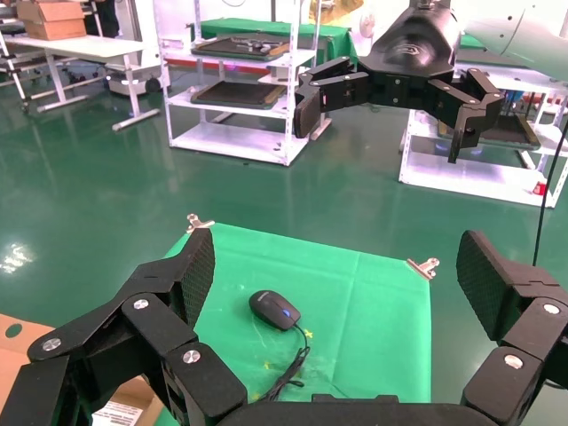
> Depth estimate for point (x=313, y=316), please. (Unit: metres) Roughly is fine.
Approx. 0.72 m
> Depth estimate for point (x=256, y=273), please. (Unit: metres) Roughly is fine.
Approx. 0.81 m
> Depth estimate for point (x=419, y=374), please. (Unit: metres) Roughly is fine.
Approx. 0.61 m
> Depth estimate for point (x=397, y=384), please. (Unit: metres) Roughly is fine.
Approx. 0.60 m
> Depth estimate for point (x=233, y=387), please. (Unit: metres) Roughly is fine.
Approx. 0.08 m
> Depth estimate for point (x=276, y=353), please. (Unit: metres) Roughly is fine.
Approx. 0.65 m
